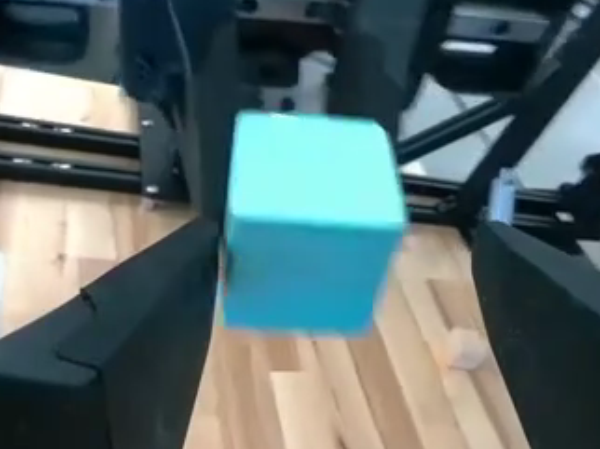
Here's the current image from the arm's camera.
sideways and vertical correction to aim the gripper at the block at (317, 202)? 8 millimetres to the left; 11 millimetres up.
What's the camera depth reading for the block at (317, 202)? 103 millimetres.
